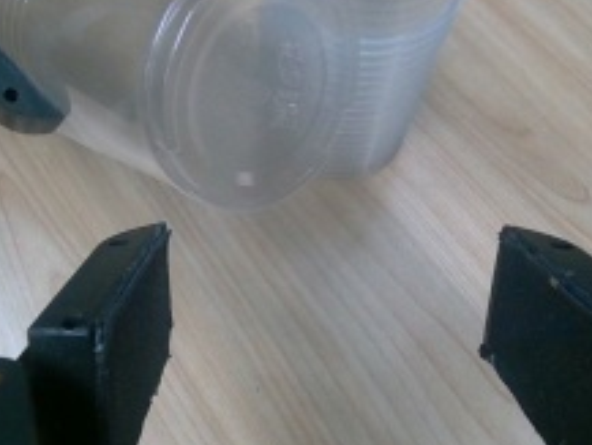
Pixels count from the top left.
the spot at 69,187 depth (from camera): 0.266 m
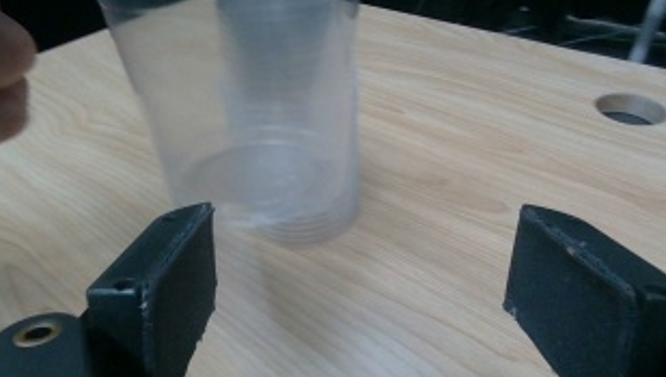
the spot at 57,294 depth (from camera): 0.252 m
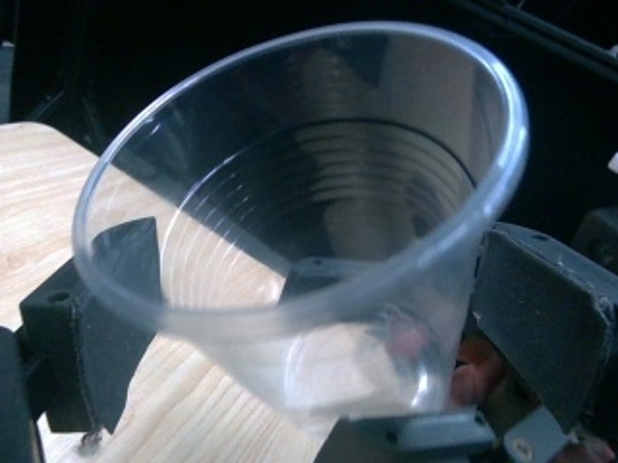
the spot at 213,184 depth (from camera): 0.127 m
